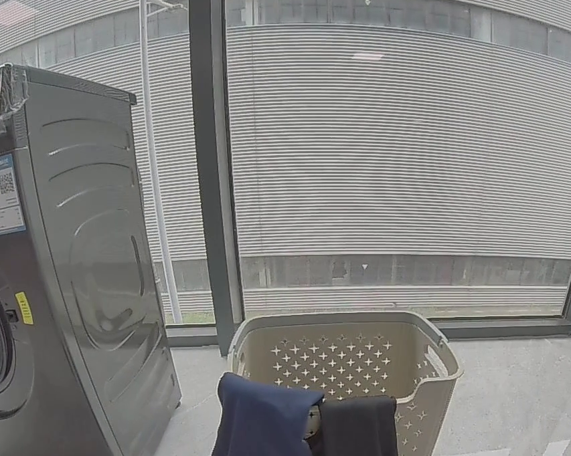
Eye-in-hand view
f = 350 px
between the spot at pixel 120,109 and the spot at pixel 245,367 which is further from camera

the spot at pixel 120,109

Can you tell how far the spot at pixel 527,174 is from the camera?

1187 mm

Tell me how far into the scene the spot at pixel 324,237 sits, measured from the camera.

1266 mm

Of the spot at pixel 385,120 and the spot at pixel 383,427, which lies nearer to the camera?

the spot at pixel 383,427

Let me know whether the spot at pixel 473,116 is farther from the camera than 800 mm.

yes

Measure the spot at pixel 245,367 to the spot at pixel 383,427, straight line.

307 mm

